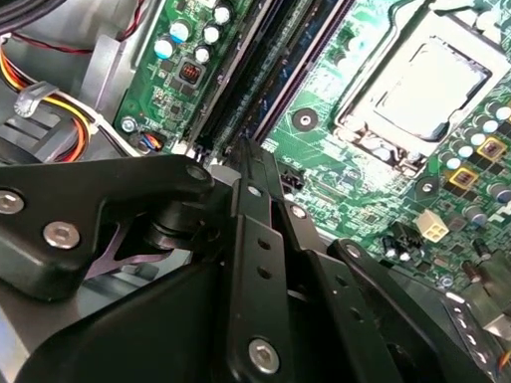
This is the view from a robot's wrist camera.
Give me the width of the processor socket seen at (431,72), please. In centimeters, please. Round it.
5 centimeters
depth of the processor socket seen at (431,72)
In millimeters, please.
168 millimeters
